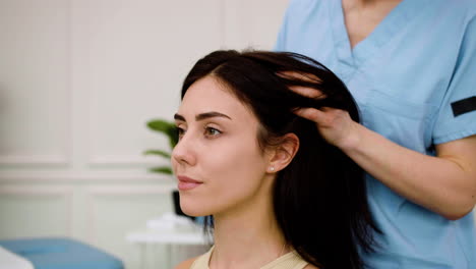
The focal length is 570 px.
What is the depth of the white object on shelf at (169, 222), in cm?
282.2
